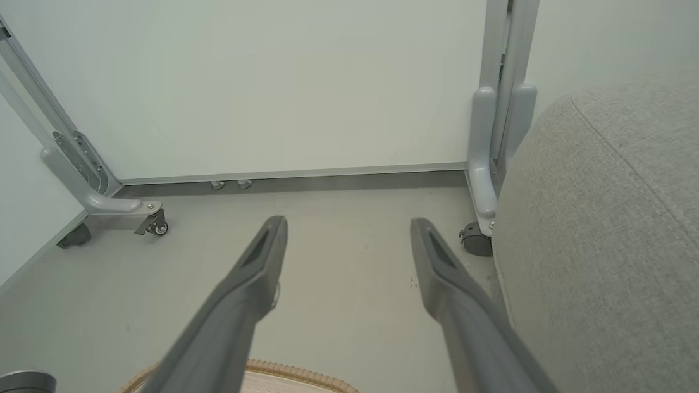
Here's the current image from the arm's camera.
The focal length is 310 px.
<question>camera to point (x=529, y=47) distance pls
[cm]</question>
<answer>52.6</answer>
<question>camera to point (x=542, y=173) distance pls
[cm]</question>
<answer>30.2</answer>
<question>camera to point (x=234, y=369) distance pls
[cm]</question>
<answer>6.5</answer>
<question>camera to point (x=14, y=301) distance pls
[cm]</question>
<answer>65.7</answer>
